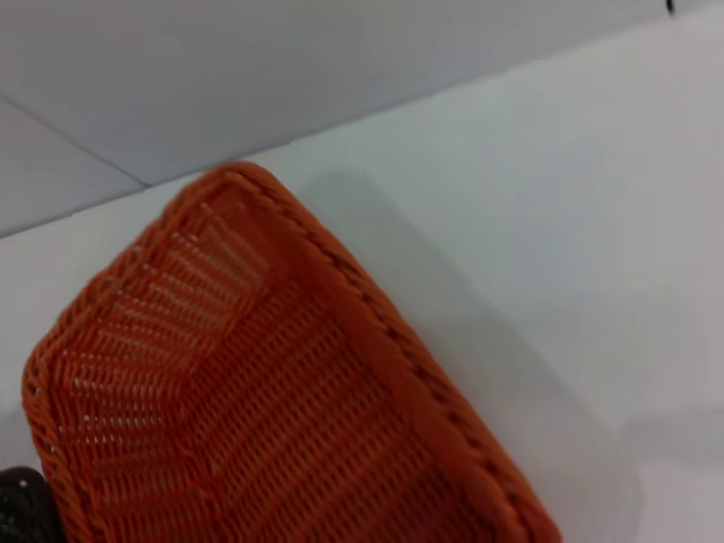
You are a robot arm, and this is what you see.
Estimate the camera's range to the orange basket at (284,396). Measure in inches. Number only.

16.0

I want the one farther from the camera, point (701,197) or point (317,111).

point (317,111)

